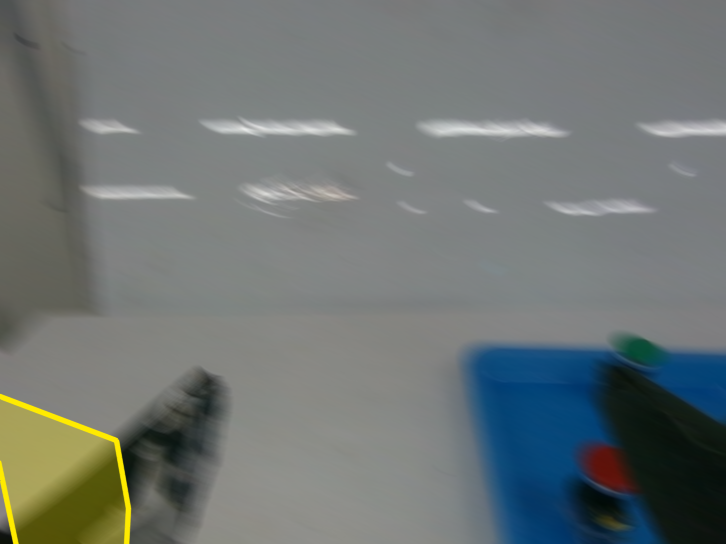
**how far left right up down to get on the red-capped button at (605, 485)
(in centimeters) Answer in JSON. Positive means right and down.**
{"right_cm": 14.9, "down_cm": 20.7}

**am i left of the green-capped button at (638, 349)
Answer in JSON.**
{"estimate": true}

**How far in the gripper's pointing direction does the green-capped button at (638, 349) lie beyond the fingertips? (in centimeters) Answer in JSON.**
{"estimate_cm": 26.8}

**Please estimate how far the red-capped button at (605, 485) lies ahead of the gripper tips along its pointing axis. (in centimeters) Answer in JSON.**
{"estimate_cm": 12.2}

